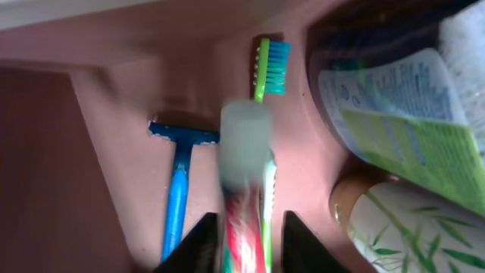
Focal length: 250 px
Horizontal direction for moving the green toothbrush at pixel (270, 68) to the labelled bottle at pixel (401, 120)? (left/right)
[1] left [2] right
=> 2
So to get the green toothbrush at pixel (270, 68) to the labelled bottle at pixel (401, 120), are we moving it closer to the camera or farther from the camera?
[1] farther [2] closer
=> 2
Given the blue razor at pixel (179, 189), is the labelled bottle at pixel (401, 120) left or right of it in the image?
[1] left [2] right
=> 2
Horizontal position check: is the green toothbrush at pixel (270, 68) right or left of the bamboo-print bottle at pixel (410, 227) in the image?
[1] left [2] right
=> 1
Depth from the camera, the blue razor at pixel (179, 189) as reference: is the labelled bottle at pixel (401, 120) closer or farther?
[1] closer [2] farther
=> 1
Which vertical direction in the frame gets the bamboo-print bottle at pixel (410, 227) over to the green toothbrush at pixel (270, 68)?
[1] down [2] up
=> 2
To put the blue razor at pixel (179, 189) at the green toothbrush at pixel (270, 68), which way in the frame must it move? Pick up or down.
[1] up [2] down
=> 1
